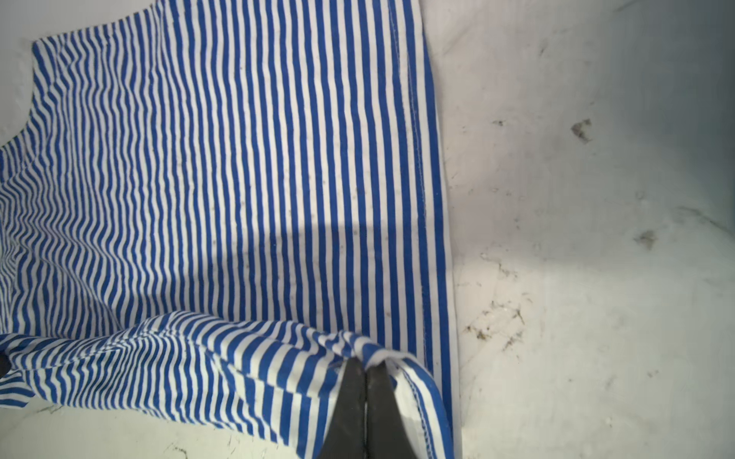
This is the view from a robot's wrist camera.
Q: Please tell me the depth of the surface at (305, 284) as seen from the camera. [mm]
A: 171 mm.
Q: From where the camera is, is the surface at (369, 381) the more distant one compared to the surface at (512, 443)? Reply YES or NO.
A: NO
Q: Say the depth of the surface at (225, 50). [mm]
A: 187 mm, roughly.
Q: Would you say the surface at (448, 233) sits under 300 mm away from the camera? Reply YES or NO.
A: YES
